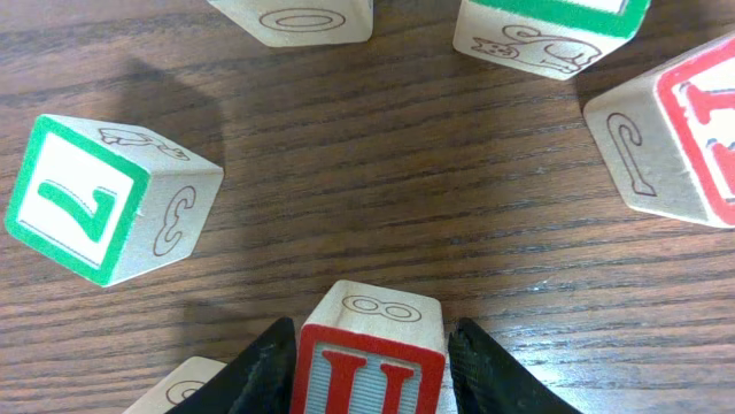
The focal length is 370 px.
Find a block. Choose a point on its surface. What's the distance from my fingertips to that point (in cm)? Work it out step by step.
Where the fingertips would meet: pixel (366, 339), depth ≈ 9.5 cm
Block: pixel (116, 191), depth ≈ 8.0 cm
Ahead = object depth - fingertip depth = 8.0 - 9.5 = -1.5 cm
Right of the fingertips ≈ -5.4 cm
Down from the fingertips ≈ -3.7 cm
Straight-line distance = sqrt(ahead^2 + right^2 + down^2) = sqrt((-1.5)^2 + (-5.4)^2 + (-3.7)^2) = 6.7 cm
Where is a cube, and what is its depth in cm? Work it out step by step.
Location: (542, 36)
Edge pixels: (454, 39), (629, 39)
Size in the image = 629 - 454 = 175 px
True size ≈ 3.6 cm
Distance = focal length * true size / size in the image = 370 * 3.6 / 175 = 7.6 cm
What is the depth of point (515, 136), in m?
0.10
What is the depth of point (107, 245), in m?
0.08
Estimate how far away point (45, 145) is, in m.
0.08
